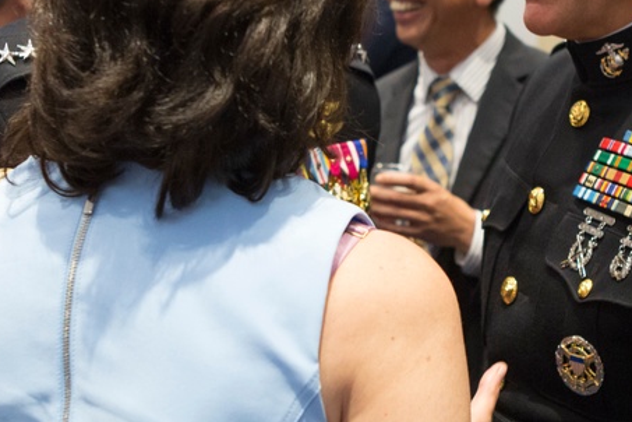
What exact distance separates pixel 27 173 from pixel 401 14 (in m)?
2.24

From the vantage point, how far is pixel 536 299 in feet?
5.14

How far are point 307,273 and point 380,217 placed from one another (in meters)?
1.33

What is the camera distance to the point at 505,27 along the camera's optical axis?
318 centimetres

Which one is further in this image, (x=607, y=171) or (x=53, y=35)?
(x=607, y=171)

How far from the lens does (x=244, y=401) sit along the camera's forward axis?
0.89 m

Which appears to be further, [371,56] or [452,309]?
[371,56]

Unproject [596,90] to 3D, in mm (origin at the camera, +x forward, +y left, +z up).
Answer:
(1660, -380, 164)

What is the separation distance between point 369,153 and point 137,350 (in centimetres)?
122

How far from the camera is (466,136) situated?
118 inches

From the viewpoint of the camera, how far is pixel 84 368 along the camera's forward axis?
94 cm

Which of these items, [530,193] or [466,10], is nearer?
[530,193]

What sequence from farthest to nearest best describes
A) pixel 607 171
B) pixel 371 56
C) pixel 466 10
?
pixel 371 56 > pixel 466 10 > pixel 607 171

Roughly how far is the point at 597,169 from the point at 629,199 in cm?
10

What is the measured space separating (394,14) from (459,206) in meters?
1.17

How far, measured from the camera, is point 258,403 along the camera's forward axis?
2.93 feet

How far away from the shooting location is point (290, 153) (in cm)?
95

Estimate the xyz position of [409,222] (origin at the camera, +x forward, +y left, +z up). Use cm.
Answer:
(216, -16, -2)

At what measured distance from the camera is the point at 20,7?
3101 mm

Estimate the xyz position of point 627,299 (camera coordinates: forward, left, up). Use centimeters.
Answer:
(142, -36, -10)

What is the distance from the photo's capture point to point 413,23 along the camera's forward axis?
3.15m

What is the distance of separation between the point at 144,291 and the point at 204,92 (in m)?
0.16

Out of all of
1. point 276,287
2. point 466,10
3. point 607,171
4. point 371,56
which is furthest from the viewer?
point 371,56
